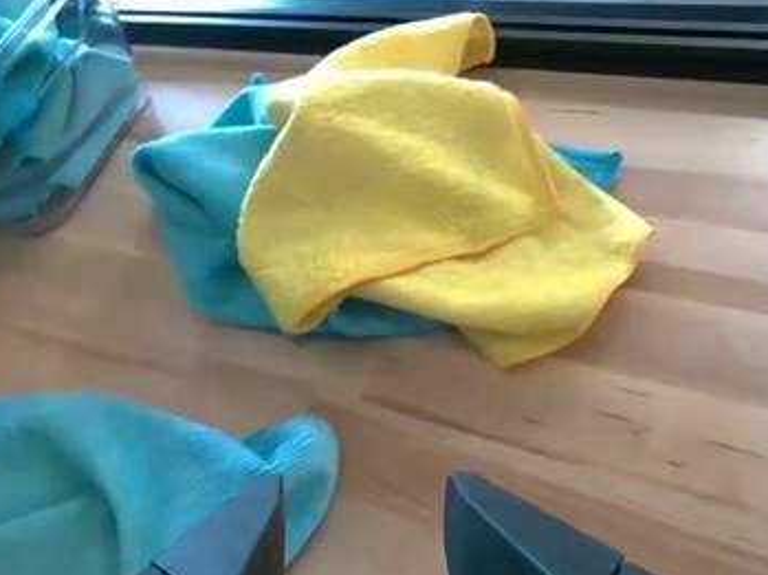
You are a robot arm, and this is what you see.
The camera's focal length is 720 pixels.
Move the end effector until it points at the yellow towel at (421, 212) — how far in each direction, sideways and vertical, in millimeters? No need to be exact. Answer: right 40 mm, up 14 mm
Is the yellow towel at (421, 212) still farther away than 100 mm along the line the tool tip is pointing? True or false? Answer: true
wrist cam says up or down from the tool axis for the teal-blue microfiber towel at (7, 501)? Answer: down
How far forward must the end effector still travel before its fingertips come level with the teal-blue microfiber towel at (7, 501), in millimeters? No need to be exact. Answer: 182 mm
